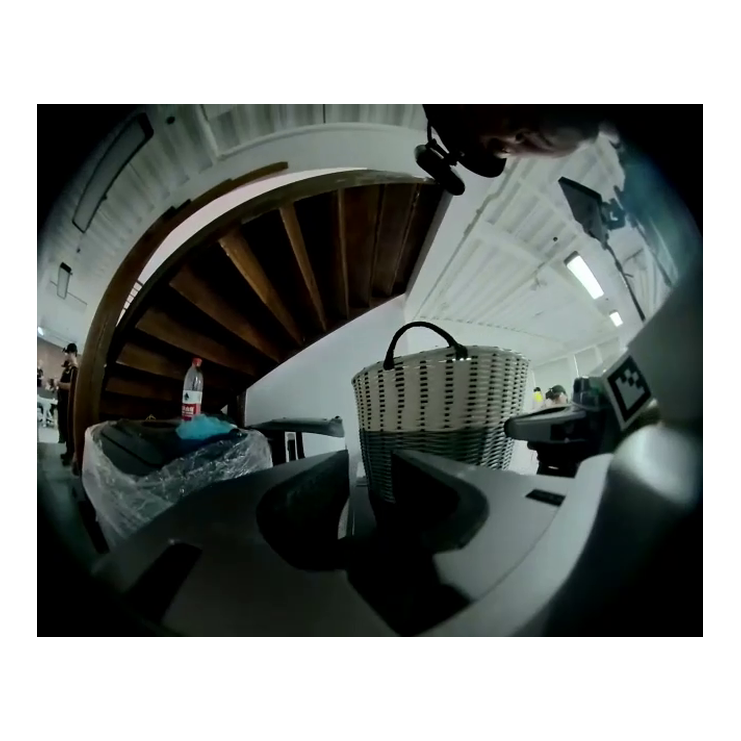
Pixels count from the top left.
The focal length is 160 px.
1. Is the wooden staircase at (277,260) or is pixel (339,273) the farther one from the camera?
pixel (339,273)
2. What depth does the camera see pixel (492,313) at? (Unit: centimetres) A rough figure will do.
221 centimeters
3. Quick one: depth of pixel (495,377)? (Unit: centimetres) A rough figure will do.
22 centimeters
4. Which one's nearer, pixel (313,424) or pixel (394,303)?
pixel (313,424)
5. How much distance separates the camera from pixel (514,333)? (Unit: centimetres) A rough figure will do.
281 centimeters
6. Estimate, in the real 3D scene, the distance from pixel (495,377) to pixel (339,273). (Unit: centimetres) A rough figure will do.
116 centimeters
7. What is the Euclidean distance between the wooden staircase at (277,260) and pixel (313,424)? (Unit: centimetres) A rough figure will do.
103 centimeters
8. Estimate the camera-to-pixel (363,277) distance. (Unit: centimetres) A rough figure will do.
125 centimeters
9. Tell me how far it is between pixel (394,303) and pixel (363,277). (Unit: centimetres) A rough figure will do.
65 centimeters
